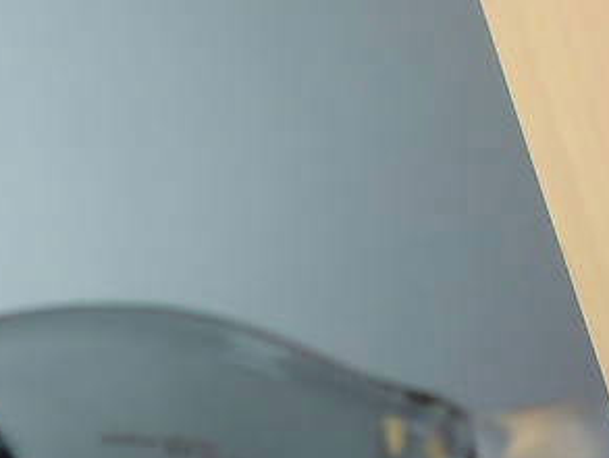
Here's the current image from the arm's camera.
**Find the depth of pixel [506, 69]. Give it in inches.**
Seen from the camera, pixel [506, 69] lies at a depth of 26.9 inches.

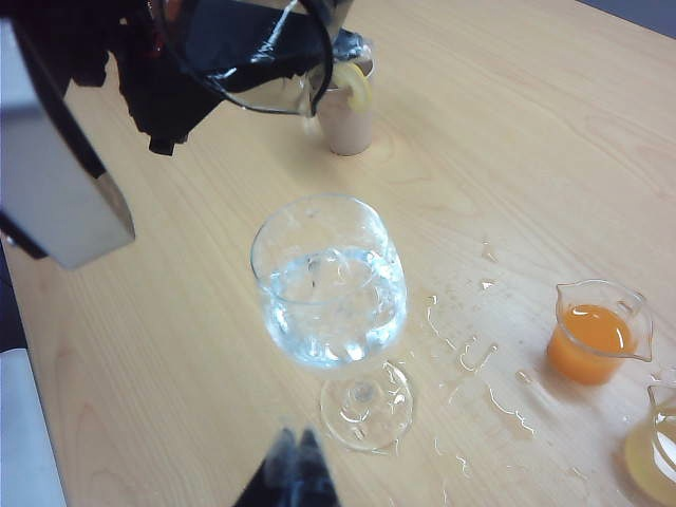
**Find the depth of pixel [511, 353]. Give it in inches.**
Seen from the camera, pixel [511, 353] lies at a depth of 15.1 inches.

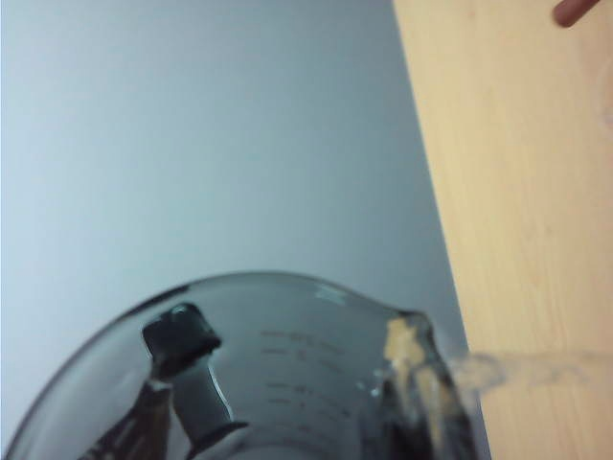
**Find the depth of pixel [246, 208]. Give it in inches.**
Seen from the camera, pixel [246, 208] lies at a depth of 24.5 inches.

